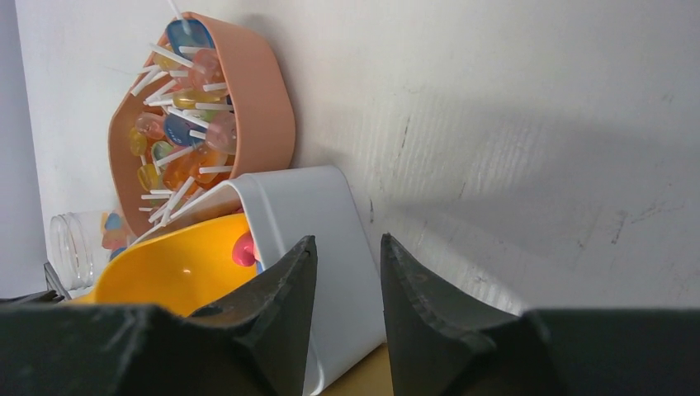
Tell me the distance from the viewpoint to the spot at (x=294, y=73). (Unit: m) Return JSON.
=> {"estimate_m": 0.200}
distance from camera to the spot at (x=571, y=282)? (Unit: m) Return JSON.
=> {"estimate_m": 0.127}
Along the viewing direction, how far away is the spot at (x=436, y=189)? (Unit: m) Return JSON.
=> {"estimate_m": 0.156}
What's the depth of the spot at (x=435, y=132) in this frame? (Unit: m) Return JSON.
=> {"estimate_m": 0.152}
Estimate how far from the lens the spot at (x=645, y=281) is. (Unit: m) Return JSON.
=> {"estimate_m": 0.113}
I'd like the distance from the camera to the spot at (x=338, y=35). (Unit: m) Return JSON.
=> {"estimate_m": 0.177}
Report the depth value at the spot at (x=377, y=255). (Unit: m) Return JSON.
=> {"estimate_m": 0.181}
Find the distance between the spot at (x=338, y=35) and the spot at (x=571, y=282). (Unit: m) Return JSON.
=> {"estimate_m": 0.150}
